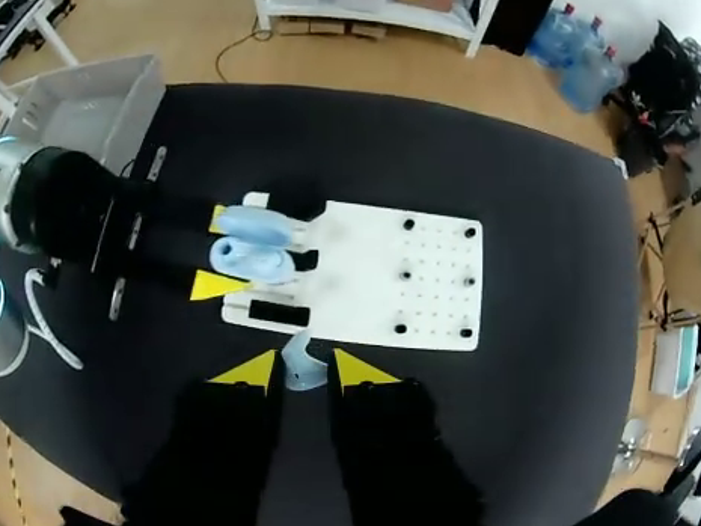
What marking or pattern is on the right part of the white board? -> It has a grid of small dots, along with several larger black spots.
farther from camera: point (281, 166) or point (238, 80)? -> point (238, 80)
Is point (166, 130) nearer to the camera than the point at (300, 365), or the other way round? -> point at (300, 365)
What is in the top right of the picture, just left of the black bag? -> Clear blue water bottles with red caps
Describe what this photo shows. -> A robot's gripper with yellow-tipped fingers is over a dark table with a white board and some pale blue objects on it. Another arm with yellow fingertips reaches in from the left. A wooden-coloured floor, a grey bin and assorted items can be seen around the table.
